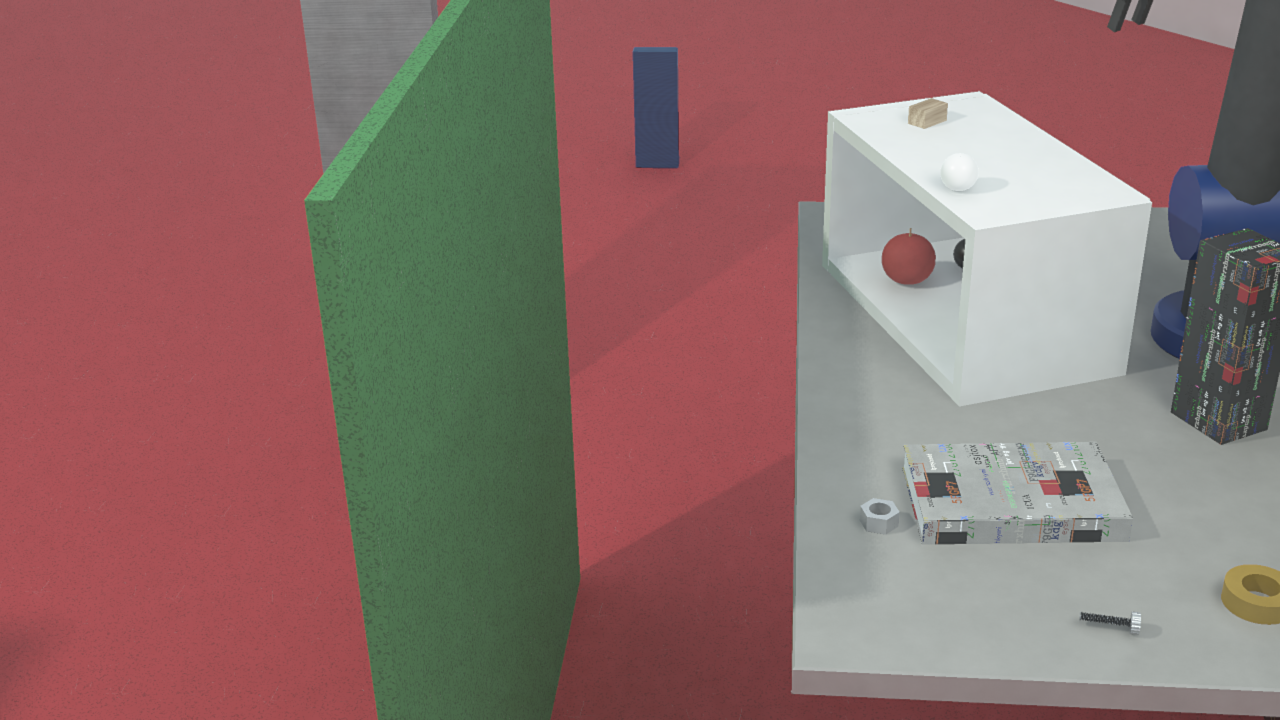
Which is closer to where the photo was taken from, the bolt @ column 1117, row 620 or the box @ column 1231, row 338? bolt
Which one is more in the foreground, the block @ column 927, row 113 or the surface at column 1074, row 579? surface at column 1074, row 579
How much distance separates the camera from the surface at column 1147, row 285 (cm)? 186
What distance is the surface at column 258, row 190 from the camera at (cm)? 398
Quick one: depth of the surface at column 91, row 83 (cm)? 478
